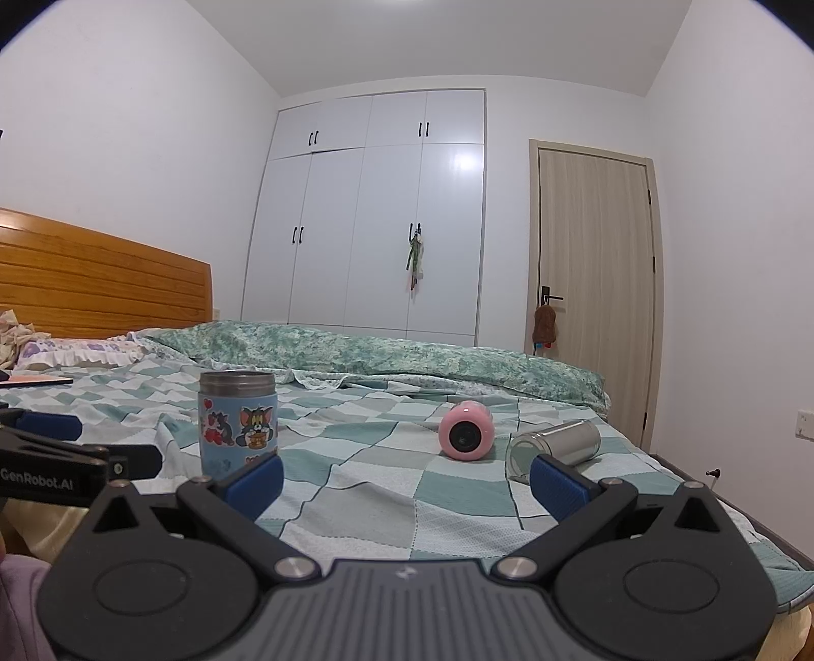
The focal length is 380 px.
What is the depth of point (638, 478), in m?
0.368
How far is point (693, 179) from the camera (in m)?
1.516
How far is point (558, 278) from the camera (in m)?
2.161
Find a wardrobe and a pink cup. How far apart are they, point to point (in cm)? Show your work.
Wardrobe: pixel (357, 171), depth ≈ 240.2 cm
Pink cup: pixel (467, 427), depth ≈ 51.8 cm
Difference in the image plane ≈ 154.1 cm
Depth difference = 240.2 - 51.8 = 188.4 cm
Total distance = √(difference in the image plane² + depth difference²) = √(154.1² + 188.4²) = 243.4 cm
